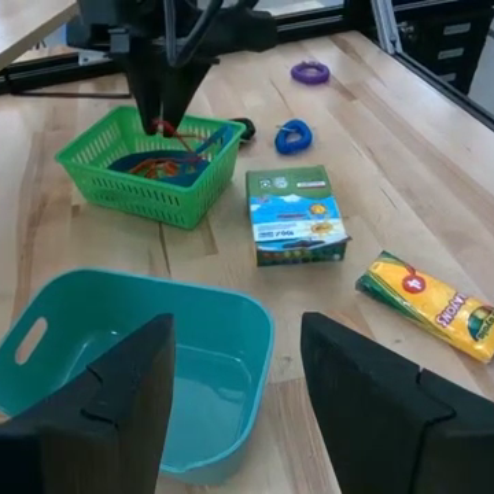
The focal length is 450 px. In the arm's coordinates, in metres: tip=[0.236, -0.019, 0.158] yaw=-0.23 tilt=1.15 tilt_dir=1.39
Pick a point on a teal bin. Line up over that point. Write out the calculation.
Teal bin: pixel (93, 303)
Where the gripper would land: below the picture
Gap right in the picture ≈ -0.100 m
Gap up in the picture ≈ 0.131 m
Picture right, in the arm's axes = (cos(yaw), sin(yaw)) = (cos(-0.23), sin(-0.23)) = (0.974, -0.228)
Picture up, in the arm's axes = (-sin(yaw), cos(yaw)) = (0.228, 0.974)
Move = gap right × picture right + gap up × picture up = -0.100 × (0.974, -0.228) + 0.131 × (0.228, 0.974) = (-0.068, 0.150) m
Target = tip + move = (0.236, -0.019) + (-0.068, 0.150) = (0.168, 0.131) m
Distance to move = √((-0.068)² + 0.150²) = 0.165 m
Lined up before the move (within 0.02 m)? 0.165 ≥ 0.02, so no
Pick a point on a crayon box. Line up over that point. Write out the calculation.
Crayon box: pixel (298, 228)
Where the gripper would land: below the picture
Gap right in the picture ≈ 0.051 m
Gap up in the picture ≈ 0.200 m
Picture right, in the arm's axes = (cos(yaw), sin(yaw)) = (cos(-0.23), sin(-0.23)) = (0.974, -0.228)
Picture up, in the arm's axes = (-sin(yaw), cos(yaw)) = (0.228, 0.974)
Move = gap right × picture right + gap up × picture up = 0.051 × (0.974, -0.228) + 0.200 × (0.228, 0.974) = (0.095, 0.183) m
Target = tip + move = (0.236, -0.019) + (0.095, 0.183) = (0.331, 0.164) m
Distance to move = √(0.095² + 0.183²) = 0.206 m
Lined up before the move (within 0.02 m)? 0.206 ≥ 0.02, so no
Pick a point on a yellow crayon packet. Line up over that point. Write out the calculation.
Yellow crayon packet: pixel (448, 313)
Where the gripper would land: below the picture
Gap right in the picture ≈ 0.135 m
Gap up in the picture ≈ 0.114 m
Picture right, in the arm's axes = (cos(yaw), sin(yaw)) = (cos(-0.23), sin(-0.23)) = (0.974, -0.228)
Picture up, in the arm's axes = (-sin(yaw), cos(yaw)) = (0.228, 0.974)
Move = gap right × picture right + gap up × picture up = 0.135 × (0.974, -0.228) + 0.114 × (0.228, 0.974) = (0.157, 0.080) m
Target = tip + move = (0.236, -0.019) + (0.157, 0.080) = (0.393, 0.061) m
Distance to move = √(0.157² + 0.080²) = 0.176 m
Lined up before the move (within 0.02 m)? 0.176 ≥ 0.02, so no
